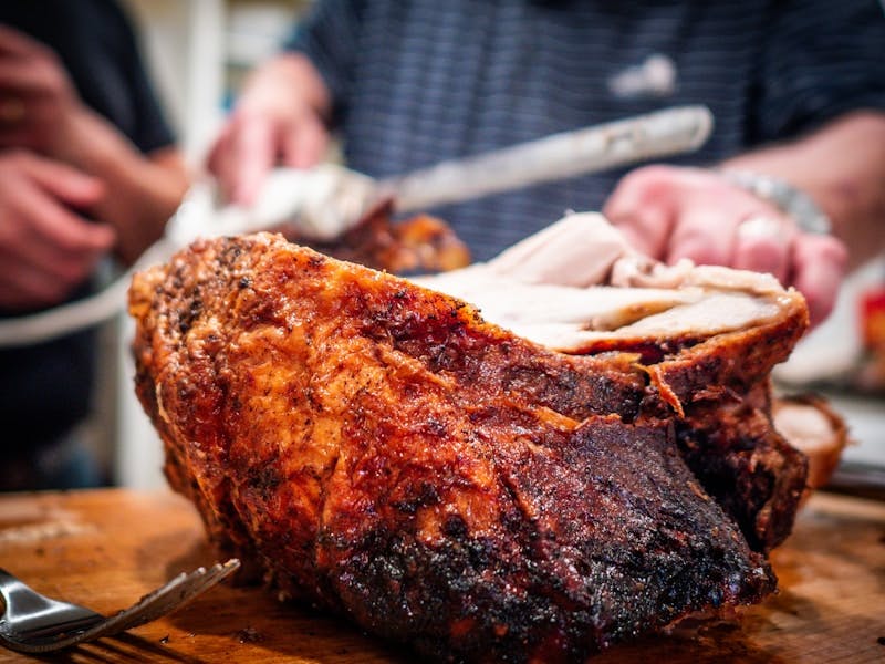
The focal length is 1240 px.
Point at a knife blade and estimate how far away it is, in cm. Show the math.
Pixel: (550, 158)
Edges: (381, 195), (712, 122)
Size in pixels = √((712 − 381)² + (195 − 122)²) = 339 px
Real size ≈ 16.9 cm
Distance = focal length × real size ÷ size in pixels = 1240 × 16.9 ÷ 339 = 61.8 cm
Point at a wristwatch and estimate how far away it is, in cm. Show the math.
Pixel: (782, 199)
Edges: (720, 170), (831, 227)
Size in pixels = √((831 − 720)² + (227 − 170)²) = 125 px
Real size ≈ 6.1 cm
Distance = focal length × real size ÷ size in pixels = 1240 × 6.1 ÷ 125 = 60.5 cm
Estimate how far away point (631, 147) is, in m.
0.577
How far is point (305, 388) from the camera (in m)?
0.457
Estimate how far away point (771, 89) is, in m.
0.775
